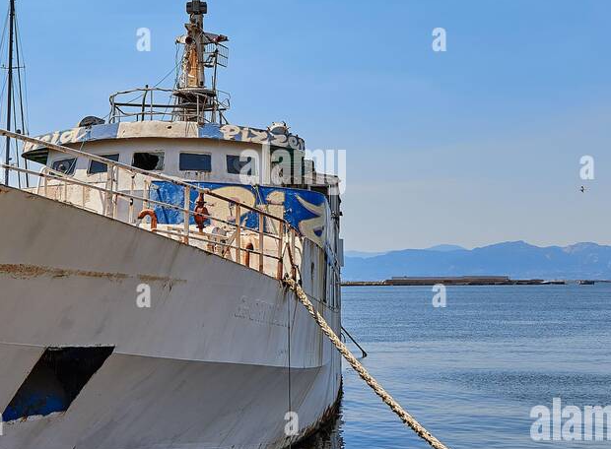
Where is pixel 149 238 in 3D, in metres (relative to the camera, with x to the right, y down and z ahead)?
(-1.59, 0.14, 8.89)

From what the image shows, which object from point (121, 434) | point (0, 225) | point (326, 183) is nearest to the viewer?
point (0, 225)

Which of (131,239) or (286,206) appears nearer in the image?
(131,239)

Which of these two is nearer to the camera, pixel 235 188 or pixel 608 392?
pixel 235 188

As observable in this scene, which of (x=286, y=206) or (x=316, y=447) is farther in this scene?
(x=316, y=447)

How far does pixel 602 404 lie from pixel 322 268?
1322 centimetres

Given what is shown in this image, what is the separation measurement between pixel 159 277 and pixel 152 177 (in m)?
1.40

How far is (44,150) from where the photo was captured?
15637mm

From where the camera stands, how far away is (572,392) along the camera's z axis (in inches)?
1119

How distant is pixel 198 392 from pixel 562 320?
71.4 meters

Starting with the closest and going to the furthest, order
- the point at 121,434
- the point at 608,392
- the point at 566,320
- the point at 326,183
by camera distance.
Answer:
the point at 121,434 → the point at 326,183 → the point at 608,392 → the point at 566,320

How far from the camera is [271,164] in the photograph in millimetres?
15903

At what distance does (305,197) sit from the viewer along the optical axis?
48.7ft

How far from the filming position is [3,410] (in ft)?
26.7

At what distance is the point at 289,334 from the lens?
12548mm

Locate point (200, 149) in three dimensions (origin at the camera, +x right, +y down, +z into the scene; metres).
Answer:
(-1.83, -1.32, 15.23)

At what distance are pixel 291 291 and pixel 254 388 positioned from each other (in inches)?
57.5

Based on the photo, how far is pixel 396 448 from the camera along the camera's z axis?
18.3 m

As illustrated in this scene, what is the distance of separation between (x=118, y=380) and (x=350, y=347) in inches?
1311

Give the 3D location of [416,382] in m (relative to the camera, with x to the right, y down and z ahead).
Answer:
(3.90, 5.56, 30.97)

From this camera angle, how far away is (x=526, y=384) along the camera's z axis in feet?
99.3

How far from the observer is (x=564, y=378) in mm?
32555

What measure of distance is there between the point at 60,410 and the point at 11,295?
1.42 metres
